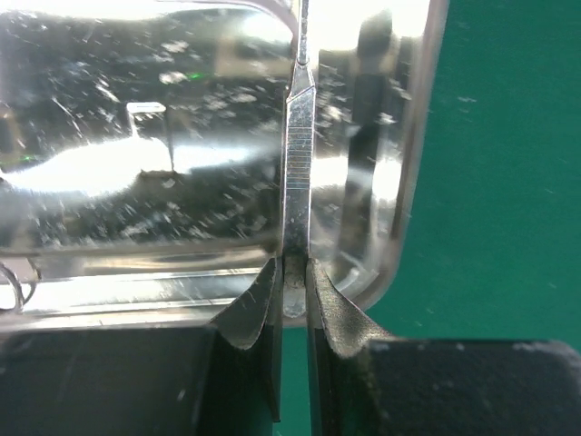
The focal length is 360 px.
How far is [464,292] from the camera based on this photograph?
177 millimetres

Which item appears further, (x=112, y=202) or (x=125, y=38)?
(x=112, y=202)

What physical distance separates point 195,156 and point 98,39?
1.79 inches

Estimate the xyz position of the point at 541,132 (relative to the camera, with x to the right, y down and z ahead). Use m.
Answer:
(0.097, -0.036, 0.141)

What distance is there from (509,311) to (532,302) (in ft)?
0.04

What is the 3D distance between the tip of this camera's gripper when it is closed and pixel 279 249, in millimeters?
10

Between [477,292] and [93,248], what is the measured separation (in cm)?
17.7

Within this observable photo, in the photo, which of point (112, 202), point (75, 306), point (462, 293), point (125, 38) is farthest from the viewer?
point (462, 293)

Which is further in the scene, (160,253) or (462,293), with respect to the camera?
(462,293)

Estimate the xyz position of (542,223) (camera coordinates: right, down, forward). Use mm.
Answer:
(113, 0, 163)

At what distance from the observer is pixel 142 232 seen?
141mm

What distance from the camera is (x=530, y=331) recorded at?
0.20 meters

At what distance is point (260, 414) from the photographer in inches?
2.56

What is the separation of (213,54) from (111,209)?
2.71 inches

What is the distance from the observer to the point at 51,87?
11.3 centimetres

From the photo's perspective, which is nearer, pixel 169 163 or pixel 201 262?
pixel 169 163

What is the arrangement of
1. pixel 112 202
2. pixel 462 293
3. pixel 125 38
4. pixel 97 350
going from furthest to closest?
pixel 462 293
pixel 112 202
pixel 125 38
pixel 97 350

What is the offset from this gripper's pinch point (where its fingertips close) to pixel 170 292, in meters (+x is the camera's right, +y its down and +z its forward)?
(-0.054, 0.012, 0.006)

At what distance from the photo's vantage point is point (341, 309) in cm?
9.1

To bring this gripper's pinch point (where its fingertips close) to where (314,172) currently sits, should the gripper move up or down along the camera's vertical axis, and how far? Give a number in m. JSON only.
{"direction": "up", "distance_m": 0.038}

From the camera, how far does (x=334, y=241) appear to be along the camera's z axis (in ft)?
0.50

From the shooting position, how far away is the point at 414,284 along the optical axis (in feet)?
0.56

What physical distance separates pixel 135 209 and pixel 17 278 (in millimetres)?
59

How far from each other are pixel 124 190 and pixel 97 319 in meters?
0.07

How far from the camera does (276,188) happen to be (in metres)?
0.14

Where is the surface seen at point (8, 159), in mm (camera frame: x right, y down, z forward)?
(-100, -22, 122)

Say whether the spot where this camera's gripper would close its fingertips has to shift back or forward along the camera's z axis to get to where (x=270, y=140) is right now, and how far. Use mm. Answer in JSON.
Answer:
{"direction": "back", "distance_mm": 20}
